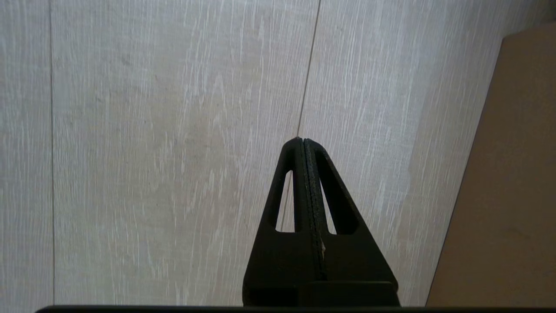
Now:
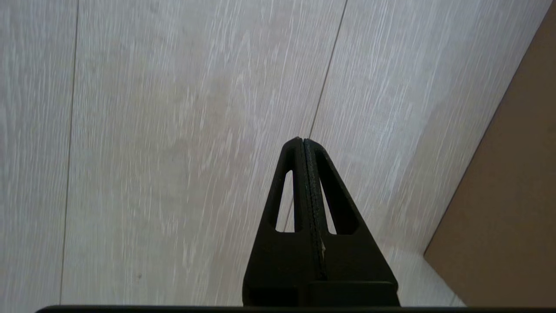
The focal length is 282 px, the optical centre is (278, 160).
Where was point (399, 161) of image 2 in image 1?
[384, 185]
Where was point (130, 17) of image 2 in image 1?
[103, 70]
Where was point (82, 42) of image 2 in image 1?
[58, 99]
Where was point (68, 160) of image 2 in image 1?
[53, 214]
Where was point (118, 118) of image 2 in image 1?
[99, 169]
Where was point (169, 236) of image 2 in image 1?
[160, 280]
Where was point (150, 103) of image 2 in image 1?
[130, 151]
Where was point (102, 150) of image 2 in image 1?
[85, 201]
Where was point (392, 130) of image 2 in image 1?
[374, 155]
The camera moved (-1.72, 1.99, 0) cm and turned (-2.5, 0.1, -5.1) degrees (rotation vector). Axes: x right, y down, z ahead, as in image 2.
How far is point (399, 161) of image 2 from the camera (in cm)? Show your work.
In image 1: (384, 185)
Lens distortion: small
Corrected for the turn = (384, 185) rotated by (2.5, -0.1, 5.1) degrees = (381, 182)
Shift in y = 182 − 161 = 21 px
Pixels from centre = 182 − 160 = 22 px
Depth = (focal length × move down − pixels from centre × move ahead) ÷ shift = (282 × 1.99 − 22 × 0) ÷ 21 = (561.18 − 0) ÷ 21 = 561.18 ÷ 21 = 26.7 cm
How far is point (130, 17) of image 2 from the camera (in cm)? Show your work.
In image 1: (103, 70)
Lens distortion: small
Corrected for the turn = (103, 70) rotated by (2.5, -0.1, 5.1) degrees = (109, 41)
Shift in y = 41 − 17 = 24 px
Pixels from centre = 41 − 160 = -119 px
Depth = (focal length × move down − pixels from centre × move ahead) ÷ shift = (282 × 1.99 − (-119) × 0) ÷ 24 = (561.18 − 0) ÷ 24 = 561.18 ÷ 24 = 23.4 cm
